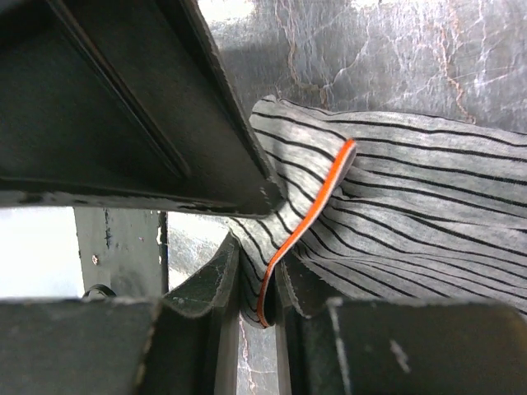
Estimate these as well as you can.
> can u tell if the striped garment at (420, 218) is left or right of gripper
I'd say right.
